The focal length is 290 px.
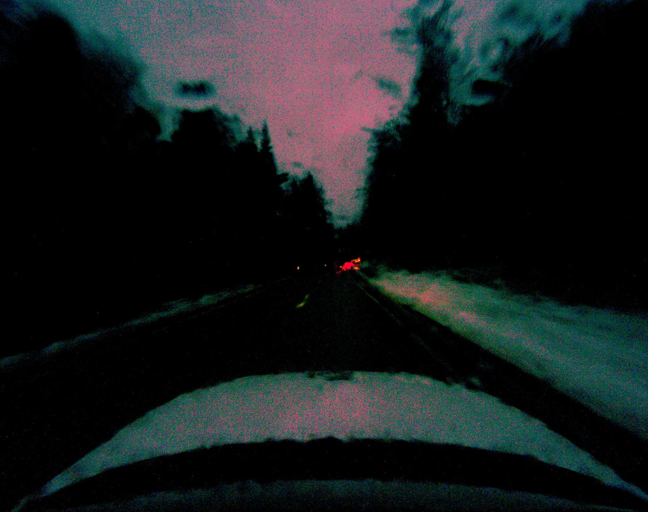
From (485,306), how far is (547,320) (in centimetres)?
222

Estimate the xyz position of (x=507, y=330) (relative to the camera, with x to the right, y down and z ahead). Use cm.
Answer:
(368, 148, 580)

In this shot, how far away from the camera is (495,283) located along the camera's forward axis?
35.4 ft

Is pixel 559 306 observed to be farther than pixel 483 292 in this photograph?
No

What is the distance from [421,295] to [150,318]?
963cm

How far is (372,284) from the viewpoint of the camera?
63.7ft

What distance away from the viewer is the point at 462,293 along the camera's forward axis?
10426 millimetres

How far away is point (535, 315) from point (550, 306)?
0.58 meters

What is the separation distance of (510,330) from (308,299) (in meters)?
8.12

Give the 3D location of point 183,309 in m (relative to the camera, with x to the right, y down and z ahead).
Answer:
(-4.72, 1.81, 9.79)

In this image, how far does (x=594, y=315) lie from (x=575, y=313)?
31cm

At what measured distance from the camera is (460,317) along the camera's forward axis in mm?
7361

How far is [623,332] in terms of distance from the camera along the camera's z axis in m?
4.59

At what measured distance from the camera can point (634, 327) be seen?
4.74m

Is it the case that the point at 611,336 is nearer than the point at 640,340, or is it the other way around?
the point at 640,340

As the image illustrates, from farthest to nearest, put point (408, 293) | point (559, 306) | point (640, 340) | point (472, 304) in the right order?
point (408, 293) → point (472, 304) → point (559, 306) → point (640, 340)

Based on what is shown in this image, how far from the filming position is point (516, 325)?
19.6 ft

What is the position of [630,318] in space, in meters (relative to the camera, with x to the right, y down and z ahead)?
(5.42, 1.11, 5.11)

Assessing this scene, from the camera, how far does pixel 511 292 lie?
8.68 metres

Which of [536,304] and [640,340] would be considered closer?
[640,340]

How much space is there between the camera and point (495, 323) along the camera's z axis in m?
6.30

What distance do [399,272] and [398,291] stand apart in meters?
10.1

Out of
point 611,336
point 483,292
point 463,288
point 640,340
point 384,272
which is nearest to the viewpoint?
point 640,340
